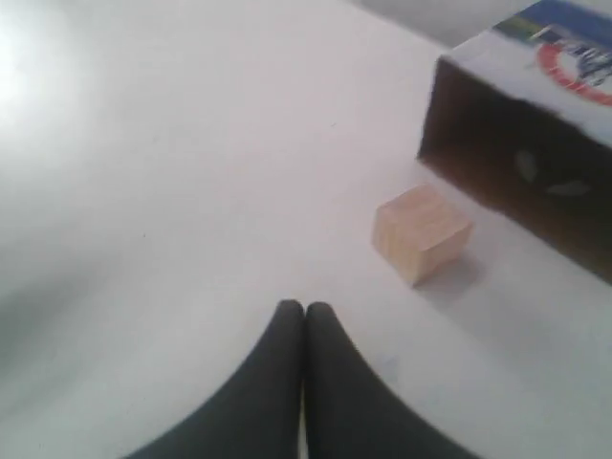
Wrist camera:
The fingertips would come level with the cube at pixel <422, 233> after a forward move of 27 cm.
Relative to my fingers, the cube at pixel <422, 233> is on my right.
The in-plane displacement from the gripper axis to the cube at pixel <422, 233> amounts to 11 cm right and 9 cm down.
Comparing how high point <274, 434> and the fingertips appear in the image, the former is lower.
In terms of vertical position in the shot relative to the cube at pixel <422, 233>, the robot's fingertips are further down.
